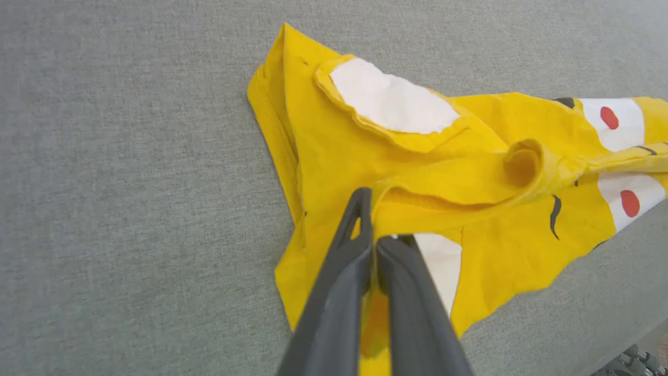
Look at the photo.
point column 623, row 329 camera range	23.4 cm.
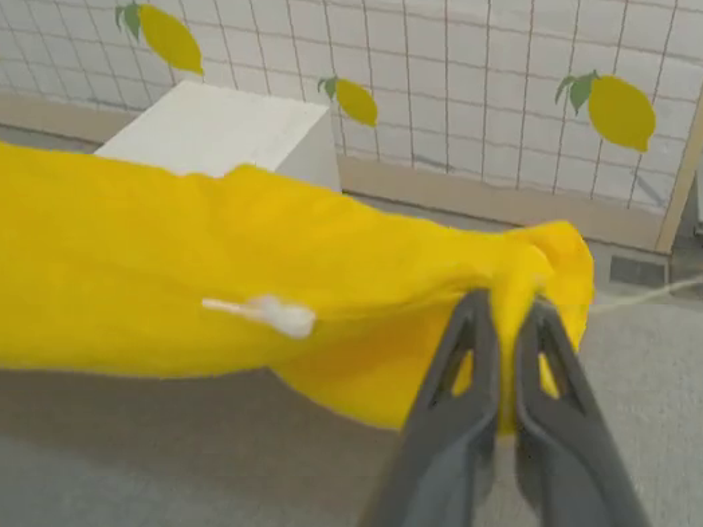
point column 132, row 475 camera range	26.5 cm.
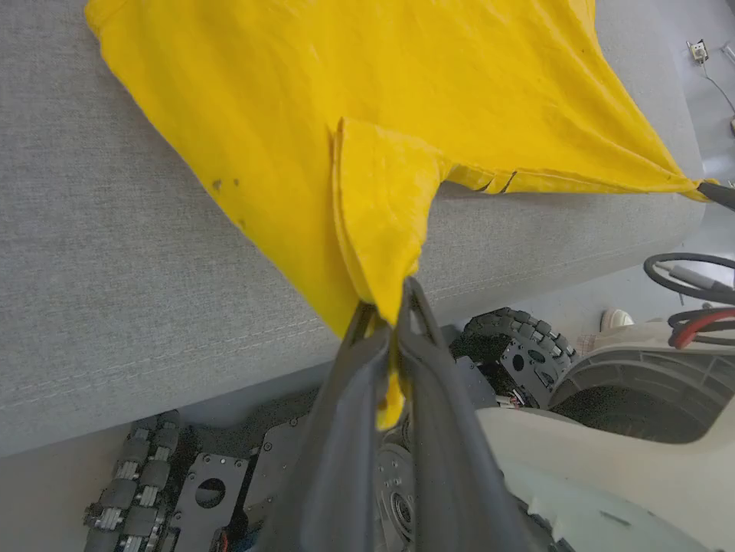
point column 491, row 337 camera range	55.5 cm.
